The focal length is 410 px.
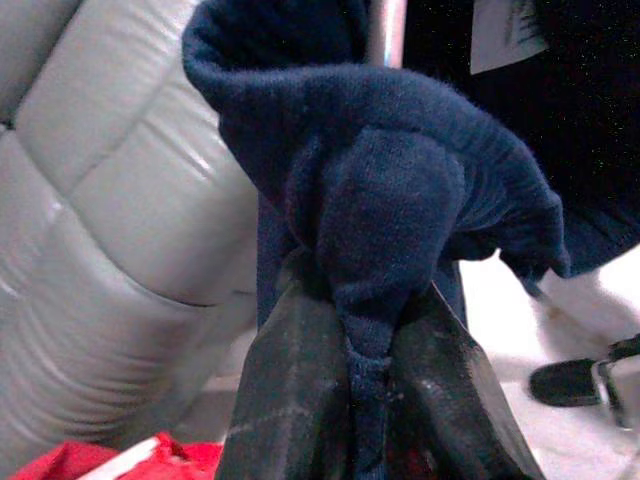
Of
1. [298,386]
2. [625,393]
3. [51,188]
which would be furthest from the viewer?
[51,188]

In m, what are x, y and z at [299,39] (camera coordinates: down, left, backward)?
(-0.037, 0.004, -0.073)

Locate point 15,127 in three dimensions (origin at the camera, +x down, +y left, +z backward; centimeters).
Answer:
(-18.0, 48.4, -63.1)

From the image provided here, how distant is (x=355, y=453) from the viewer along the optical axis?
2.61 inches

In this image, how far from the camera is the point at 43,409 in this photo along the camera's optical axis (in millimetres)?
463

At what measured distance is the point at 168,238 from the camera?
17.94 inches

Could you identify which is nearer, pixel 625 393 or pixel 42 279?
pixel 625 393

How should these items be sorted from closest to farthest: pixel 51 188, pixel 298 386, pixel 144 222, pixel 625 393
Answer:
pixel 298 386
pixel 625 393
pixel 144 222
pixel 51 188

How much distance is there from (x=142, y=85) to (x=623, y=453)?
0.807 m

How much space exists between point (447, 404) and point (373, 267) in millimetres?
21

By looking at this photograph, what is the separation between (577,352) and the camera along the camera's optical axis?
0.599 metres

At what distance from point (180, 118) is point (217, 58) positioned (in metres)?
0.430

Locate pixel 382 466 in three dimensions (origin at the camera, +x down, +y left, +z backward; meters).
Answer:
(0.037, -0.010, -0.066)

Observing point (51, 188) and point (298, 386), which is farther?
point (51, 188)

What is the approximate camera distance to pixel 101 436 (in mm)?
508

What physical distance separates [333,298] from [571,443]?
0.675 m

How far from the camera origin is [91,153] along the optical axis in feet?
1.749

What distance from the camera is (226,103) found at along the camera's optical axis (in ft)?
0.207

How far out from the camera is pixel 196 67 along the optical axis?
0.066 m

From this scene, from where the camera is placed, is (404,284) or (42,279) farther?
(42,279)

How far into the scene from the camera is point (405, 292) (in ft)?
0.205

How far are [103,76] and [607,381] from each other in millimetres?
673

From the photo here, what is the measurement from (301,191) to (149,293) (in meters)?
0.454
